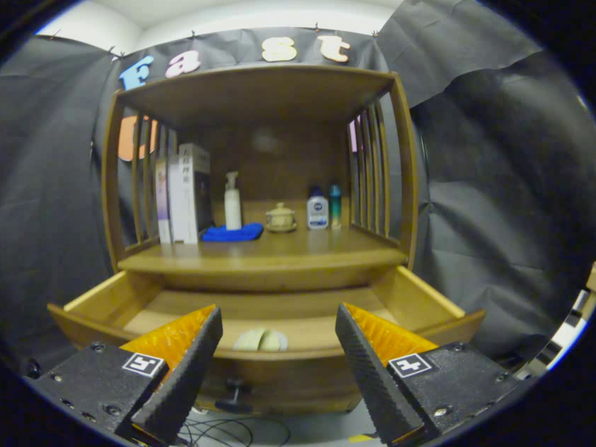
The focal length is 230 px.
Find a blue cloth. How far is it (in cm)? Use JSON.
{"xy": [216, 234], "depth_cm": 55.7}
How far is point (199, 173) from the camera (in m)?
0.553
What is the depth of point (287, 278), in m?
0.483
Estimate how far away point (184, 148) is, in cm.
49.1
